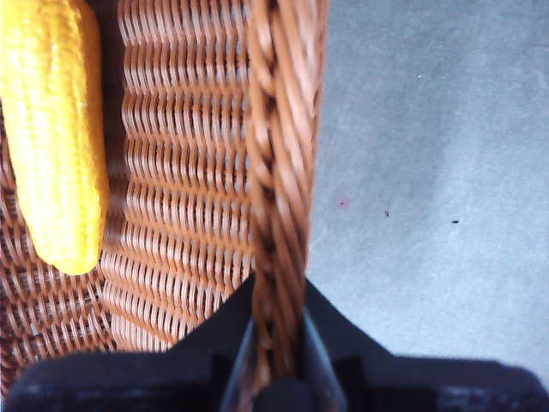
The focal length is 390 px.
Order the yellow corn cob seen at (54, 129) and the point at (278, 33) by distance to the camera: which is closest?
The closer one is the point at (278, 33).
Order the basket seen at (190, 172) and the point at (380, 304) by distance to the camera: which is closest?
The closer one is the basket seen at (190, 172).
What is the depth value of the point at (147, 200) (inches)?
8.2 inches.
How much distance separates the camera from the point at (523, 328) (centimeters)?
31.8 centimeters.
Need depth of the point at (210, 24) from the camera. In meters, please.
The point at (210, 24) sits about 0.169 meters away.
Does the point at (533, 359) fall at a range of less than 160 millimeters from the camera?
No
